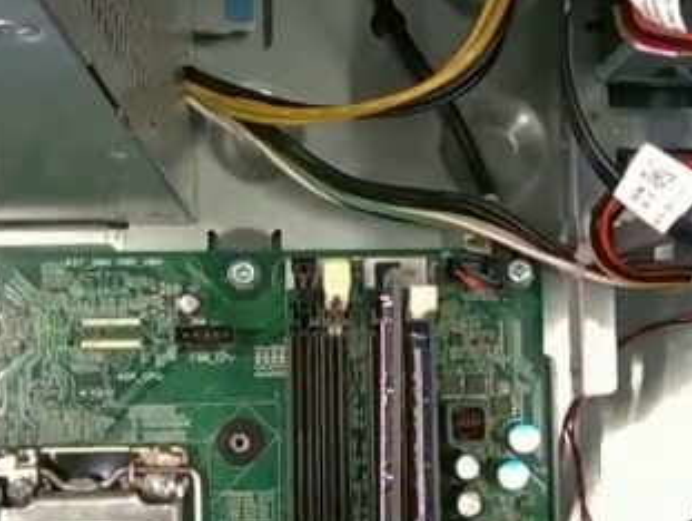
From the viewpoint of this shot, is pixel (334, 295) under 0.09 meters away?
no
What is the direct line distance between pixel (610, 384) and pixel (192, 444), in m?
0.113 meters
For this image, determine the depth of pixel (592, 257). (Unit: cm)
21.5 centimeters
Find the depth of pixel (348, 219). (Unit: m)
0.242 meters
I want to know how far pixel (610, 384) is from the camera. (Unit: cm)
23.8 centimeters
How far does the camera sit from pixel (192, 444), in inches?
8.8 inches
